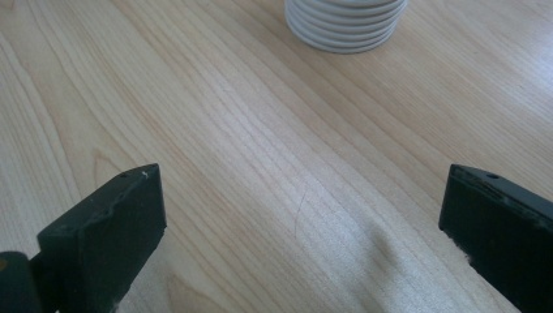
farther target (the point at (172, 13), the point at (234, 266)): The point at (172, 13)
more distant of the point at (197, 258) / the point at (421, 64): The point at (421, 64)
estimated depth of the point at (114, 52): 17.0 centimeters
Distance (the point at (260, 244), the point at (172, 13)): 15.9 centimeters
